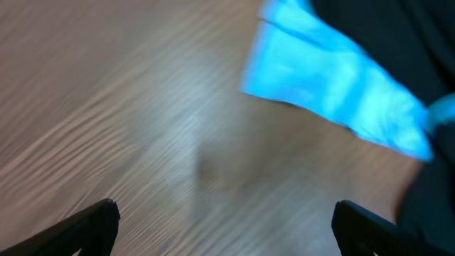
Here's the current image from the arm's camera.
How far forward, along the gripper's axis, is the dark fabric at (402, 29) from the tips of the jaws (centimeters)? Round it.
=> Around 17 centimeters forward.
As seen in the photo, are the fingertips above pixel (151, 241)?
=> Yes.
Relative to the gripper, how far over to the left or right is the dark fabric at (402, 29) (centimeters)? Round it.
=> About 17 centimeters right.
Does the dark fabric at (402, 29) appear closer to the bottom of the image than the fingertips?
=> No.
